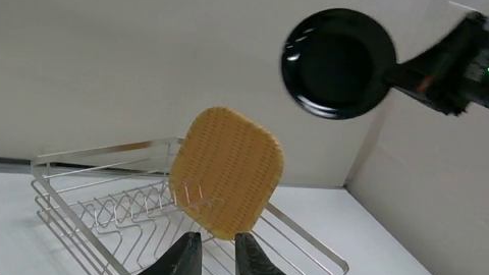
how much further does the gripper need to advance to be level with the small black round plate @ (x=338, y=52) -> about 15.2 in
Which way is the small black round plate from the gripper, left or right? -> right
